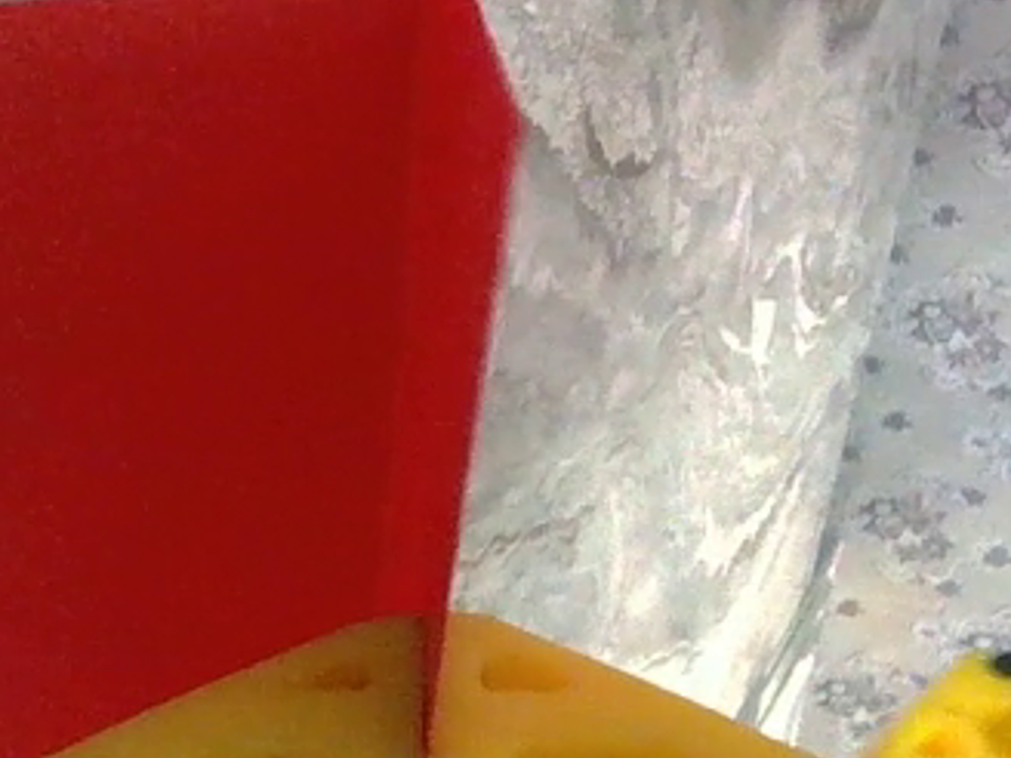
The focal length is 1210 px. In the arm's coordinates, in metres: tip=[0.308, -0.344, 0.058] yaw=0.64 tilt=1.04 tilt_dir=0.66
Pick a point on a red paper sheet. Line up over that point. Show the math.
Red paper sheet: pixel (38, 337)
Spot straight below the gripper: (59, 525)
Error right in the image ≈ 0.001 m
Error up in the image ≈ 0.019 m
Image right, in the arm's axes = (cos(yaw), sin(yaw)) = (cos(0.64), sin(0.64)) = (0.802, 0.597)
Image up, in the arm's axes = (-sin(yaw), cos(yaw)) = (-0.597, 0.802)
Move = error right × image right + error up × image up = 0.001 × (0.802, 0.597) + 0.019 × (-0.597, 0.802) = (-0.011, 0.016) m
Goal = tip + move = (0.308, -0.344) + (-0.011, 0.016) = (0.297, -0.328) m
Distance to move = √((-0.011)² + 0.016²) = 0.019 m
Lined up already (within 0.02 m)? 0.019 < 0.02, so yes
